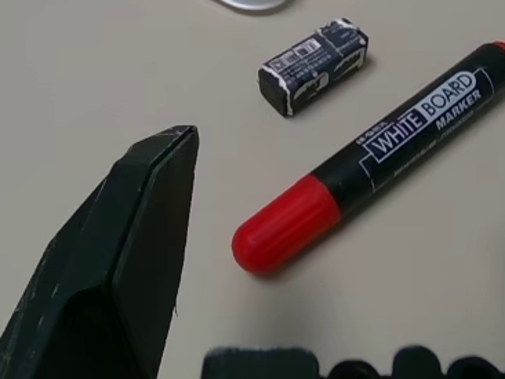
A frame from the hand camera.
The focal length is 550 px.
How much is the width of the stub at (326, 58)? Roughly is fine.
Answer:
0.02m.
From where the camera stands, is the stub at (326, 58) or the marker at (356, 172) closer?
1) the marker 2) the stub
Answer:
1
